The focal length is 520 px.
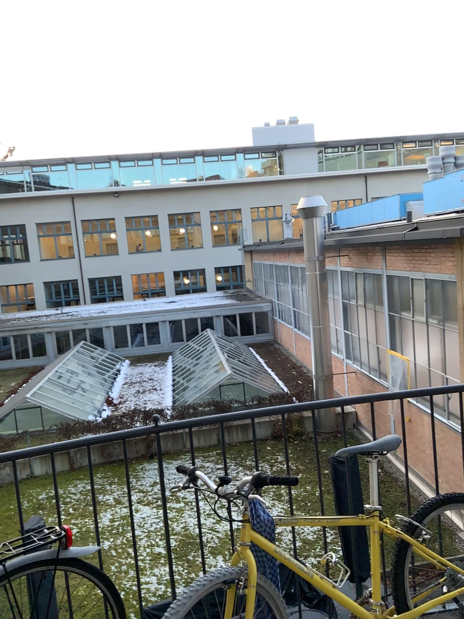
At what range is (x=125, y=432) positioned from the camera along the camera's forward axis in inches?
75.2

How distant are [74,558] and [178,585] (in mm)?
398

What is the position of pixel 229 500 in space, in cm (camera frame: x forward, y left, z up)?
(184, 0, -70)

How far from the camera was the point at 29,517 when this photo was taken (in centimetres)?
187

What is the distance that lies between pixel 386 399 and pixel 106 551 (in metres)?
1.25

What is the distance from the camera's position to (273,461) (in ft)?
7.41

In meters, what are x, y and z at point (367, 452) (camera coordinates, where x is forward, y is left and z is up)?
(2.02, -0.53, -0.59)

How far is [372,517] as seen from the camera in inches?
77.8

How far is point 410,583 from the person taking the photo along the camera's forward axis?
1.93 metres

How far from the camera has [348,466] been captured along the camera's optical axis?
6.58 feet

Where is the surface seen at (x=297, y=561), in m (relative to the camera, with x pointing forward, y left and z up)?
(2.02, -0.26, -1.01)

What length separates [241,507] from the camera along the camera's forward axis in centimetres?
183

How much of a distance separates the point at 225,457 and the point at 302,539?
45cm

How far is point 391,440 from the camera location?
2.06 metres

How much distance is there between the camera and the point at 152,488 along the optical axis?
6.44ft
